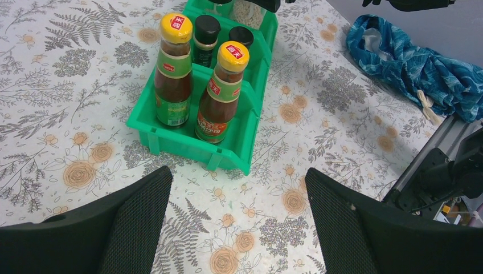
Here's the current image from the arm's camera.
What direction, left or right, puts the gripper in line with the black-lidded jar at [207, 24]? left
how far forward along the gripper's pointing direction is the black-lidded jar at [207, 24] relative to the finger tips around 11.8 in
